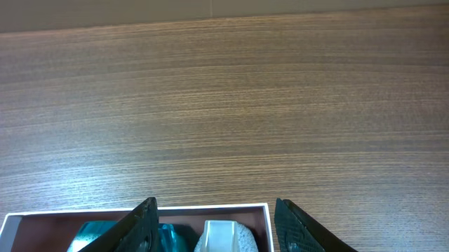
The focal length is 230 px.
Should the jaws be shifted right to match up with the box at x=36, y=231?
No.
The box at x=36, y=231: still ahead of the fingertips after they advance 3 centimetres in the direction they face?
Yes.
